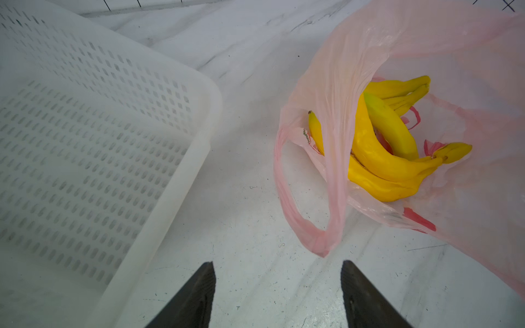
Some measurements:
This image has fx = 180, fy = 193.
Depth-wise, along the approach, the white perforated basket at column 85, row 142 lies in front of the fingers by 17 cm.
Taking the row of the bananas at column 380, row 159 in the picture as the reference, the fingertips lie below it.
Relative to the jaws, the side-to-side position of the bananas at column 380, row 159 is 15 cm to the right.
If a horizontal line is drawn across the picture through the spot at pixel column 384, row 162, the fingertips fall below it.
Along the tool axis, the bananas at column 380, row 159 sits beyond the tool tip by 16 cm.
